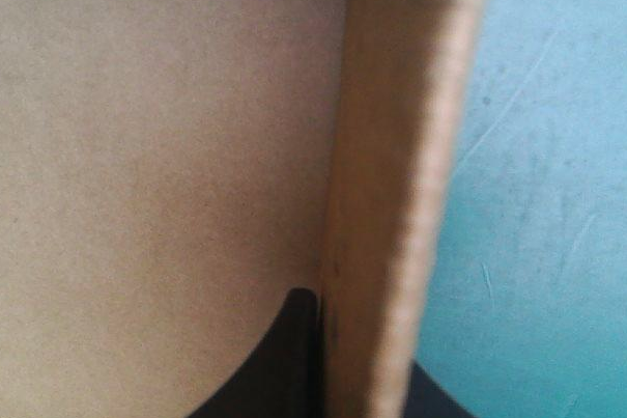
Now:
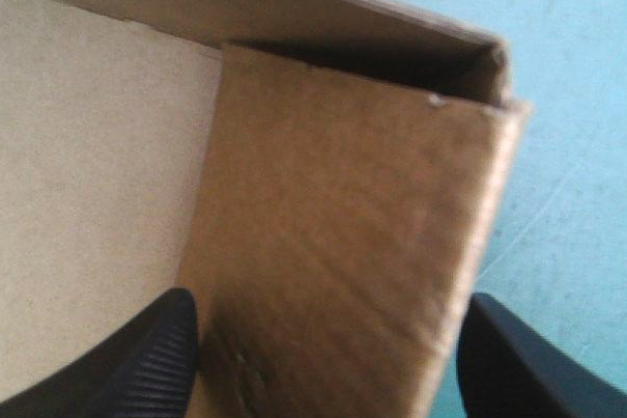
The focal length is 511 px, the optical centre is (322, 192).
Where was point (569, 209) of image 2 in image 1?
[562, 65]
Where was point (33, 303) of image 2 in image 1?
[10, 227]
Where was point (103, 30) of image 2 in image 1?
out of view
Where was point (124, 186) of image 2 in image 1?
[85, 91]
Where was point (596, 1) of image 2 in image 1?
out of view
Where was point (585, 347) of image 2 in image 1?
[591, 218]
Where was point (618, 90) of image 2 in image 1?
out of view
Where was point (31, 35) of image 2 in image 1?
out of view
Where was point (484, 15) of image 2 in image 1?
out of view
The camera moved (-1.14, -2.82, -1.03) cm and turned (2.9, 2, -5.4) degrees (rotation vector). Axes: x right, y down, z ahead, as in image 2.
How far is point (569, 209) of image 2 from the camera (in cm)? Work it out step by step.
In image 1: (562, 65)
Lens distortion: small
Corrected for the turn = (562, 65) rotated by (-2.9, -2, 5.4) degrees = (548, 115)
Shift in y = 115 - 209 = -94 px
Pixels from centre = 115 - 192 = -77 px
Depth = (focal length × move down - pixels from centre × move ahead) / shift = (511 × (-2.82) - (-77) × (-1.03)) / (-94) = (-1441.02 - 79.31) / (-94) = -1520.33 / (-94) = 16.2 cm
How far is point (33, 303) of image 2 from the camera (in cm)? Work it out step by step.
In image 1: (10, 227)
Lens distortion: small
Corrected for the turn = (10, 227) rotated by (-2.9, -2, 5.4) degrees = (-19, 223)
Shift in y = 223 - 303 = -80 px
Pixels from centre = 223 - 192 = 31 px
Depth = (focal length × move down - pixels from centre × move ahead) / shift = (511 × (-2.82) - 31 × (-1.03)) / (-80) = (-1441.02 - (-31.93)) / (-80) = -1409.09 / (-80) = 17.6 cm
